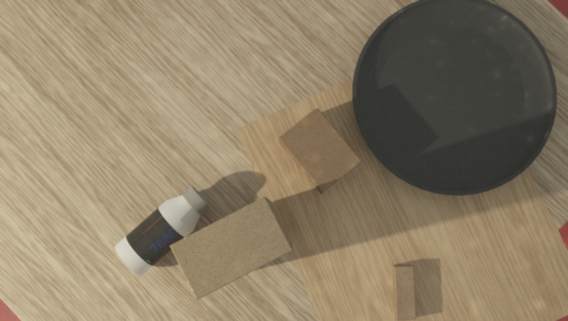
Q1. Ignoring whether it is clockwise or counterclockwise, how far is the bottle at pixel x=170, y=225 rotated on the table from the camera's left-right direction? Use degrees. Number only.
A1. 42

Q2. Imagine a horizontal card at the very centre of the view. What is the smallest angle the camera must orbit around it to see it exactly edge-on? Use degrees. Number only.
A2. 84

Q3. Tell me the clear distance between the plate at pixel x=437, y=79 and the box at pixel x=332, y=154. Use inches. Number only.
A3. 0.7

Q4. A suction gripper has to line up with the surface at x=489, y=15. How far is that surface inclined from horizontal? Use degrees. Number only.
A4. 27

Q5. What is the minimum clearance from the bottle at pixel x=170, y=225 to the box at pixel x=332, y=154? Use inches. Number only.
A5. 3.9

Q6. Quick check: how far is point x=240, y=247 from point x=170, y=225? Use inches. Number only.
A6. 5.8

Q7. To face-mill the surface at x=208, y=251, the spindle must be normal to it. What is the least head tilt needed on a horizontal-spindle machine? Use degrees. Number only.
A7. 90

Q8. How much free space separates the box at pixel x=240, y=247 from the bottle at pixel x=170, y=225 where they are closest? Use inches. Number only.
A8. 0.4

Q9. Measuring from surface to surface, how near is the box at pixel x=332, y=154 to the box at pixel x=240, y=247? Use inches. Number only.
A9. 1.8

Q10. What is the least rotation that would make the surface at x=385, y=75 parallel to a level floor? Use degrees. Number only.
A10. 0

